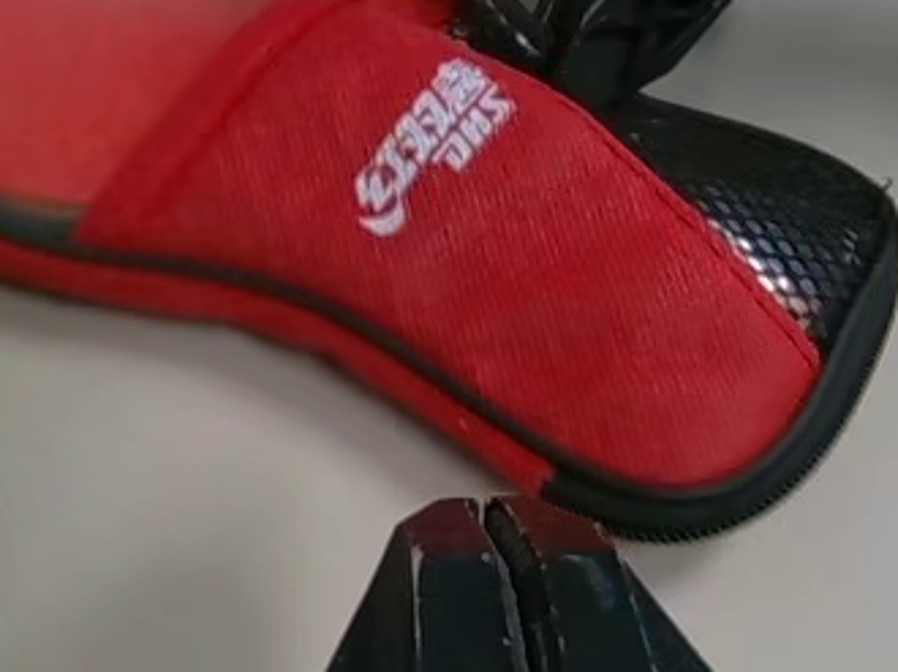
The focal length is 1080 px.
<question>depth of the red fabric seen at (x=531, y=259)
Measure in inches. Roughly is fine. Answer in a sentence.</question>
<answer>Relative to the camera, the red fabric seen at (x=531, y=259) sits at a depth of 7 inches.</answer>
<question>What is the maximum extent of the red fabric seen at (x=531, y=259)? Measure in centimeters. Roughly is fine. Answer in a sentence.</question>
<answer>In real life, the red fabric seen at (x=531, y=259) is about 12 centimeters long.</answer>
